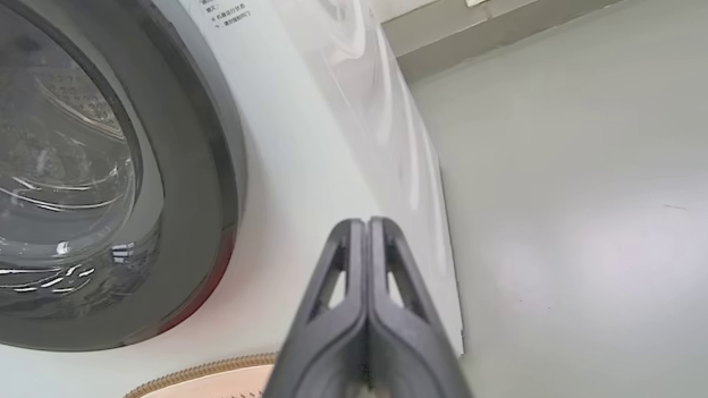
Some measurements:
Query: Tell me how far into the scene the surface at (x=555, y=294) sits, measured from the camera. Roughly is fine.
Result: 64 cm
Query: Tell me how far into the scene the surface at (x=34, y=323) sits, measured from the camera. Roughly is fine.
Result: 56 cm
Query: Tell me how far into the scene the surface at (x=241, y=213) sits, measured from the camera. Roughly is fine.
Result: 46 cm
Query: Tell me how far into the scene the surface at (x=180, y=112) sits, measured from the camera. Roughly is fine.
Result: 39 cm
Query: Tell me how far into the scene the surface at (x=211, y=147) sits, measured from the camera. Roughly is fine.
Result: 40 cm
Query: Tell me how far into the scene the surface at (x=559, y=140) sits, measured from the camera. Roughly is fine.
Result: 84 cm
